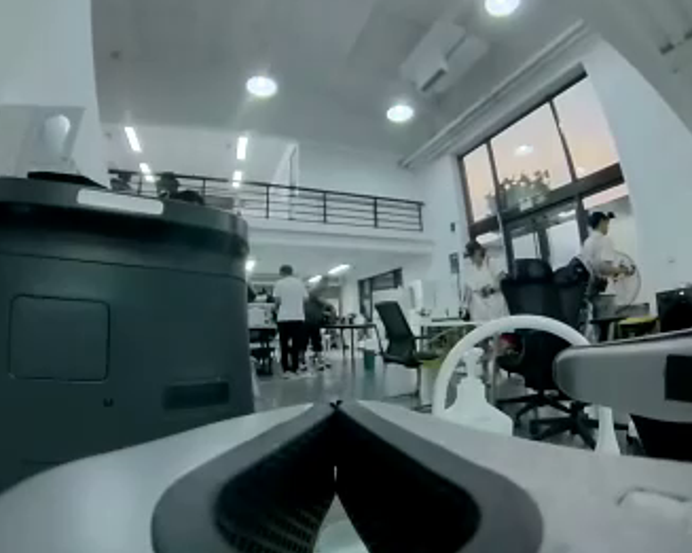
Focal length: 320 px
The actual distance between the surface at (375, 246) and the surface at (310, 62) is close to 365 centimeters.
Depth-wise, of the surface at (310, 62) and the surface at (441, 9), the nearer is the surface at (441, 9).
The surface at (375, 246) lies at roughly 641 centimeters from the camera.
